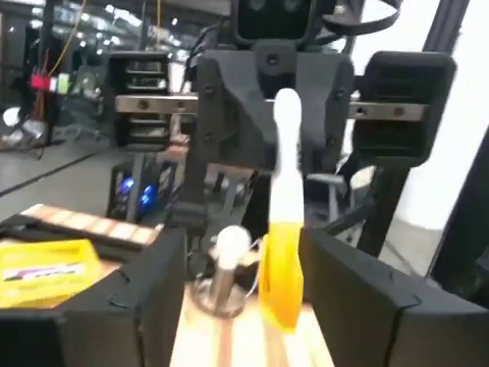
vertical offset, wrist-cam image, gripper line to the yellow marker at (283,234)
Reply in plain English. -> To line the gripper up with the yellow marker at (283,234) in its own frame, it must move 0.1 cm up.
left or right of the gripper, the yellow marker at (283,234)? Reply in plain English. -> In the photo, the yellow marker at (283,234) is found to the right of the gripper.
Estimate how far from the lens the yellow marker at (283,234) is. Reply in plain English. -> The distance between the lens and the yellow marker at (283,234) is 11.3 cm.
